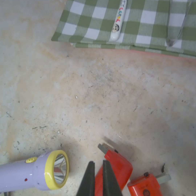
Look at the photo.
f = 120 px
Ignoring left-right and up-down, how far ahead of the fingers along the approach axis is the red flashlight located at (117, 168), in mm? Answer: Along where the gripper points, the separation between its tips and the red flashlight located at (117, 168) is 35 mm.
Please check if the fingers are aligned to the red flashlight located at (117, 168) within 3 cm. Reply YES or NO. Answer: NO.
